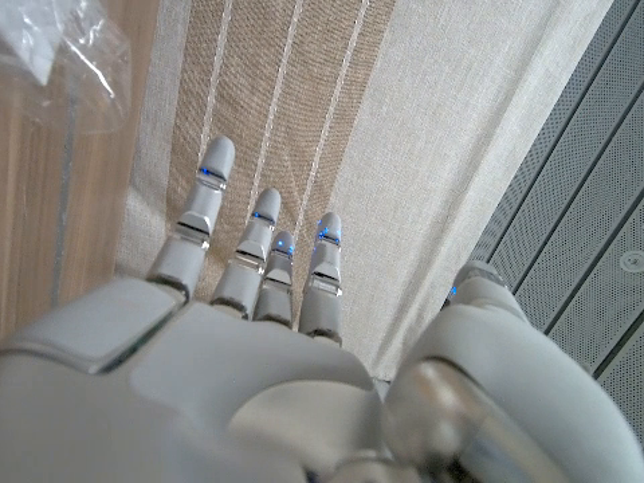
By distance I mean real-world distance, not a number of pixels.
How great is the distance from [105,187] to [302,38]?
37.5 centimetres

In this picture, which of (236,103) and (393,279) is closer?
(236,103)

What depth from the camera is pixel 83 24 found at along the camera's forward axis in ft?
0.78

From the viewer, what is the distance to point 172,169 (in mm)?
505

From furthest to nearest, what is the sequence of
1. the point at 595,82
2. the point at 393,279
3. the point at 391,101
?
the point at 595,82 → the point at 393,279 → the point at 391,101

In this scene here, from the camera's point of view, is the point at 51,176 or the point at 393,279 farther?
the point at 393,279

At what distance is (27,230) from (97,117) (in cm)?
14.6

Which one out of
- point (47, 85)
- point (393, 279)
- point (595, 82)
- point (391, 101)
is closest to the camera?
point (47, 85)

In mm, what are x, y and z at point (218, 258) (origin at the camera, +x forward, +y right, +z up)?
(581, -213, -32)

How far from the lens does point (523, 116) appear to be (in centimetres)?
68.0

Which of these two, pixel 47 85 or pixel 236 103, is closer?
pixel 47 85

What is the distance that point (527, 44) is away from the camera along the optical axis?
2.053 ft

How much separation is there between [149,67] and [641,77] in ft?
5.06

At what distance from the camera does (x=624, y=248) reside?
1053 mm

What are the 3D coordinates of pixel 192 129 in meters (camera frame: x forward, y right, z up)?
(0.493, -0.223, 0.176)

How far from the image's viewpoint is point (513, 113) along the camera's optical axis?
67.0 centimetres

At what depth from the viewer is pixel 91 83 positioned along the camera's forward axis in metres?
0.28

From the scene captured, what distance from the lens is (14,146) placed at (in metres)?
0.19

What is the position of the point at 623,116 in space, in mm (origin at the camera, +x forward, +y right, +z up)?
(1154, 1040, 402)

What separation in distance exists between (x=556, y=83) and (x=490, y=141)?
0.17 meters

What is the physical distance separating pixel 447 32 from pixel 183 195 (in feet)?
1.81

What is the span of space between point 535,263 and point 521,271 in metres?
0.06

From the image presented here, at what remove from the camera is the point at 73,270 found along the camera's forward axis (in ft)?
1.11
